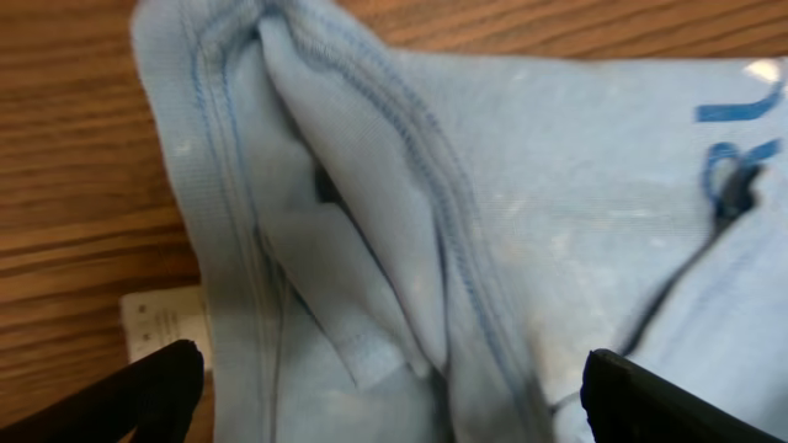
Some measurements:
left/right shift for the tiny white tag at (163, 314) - left 7 cm
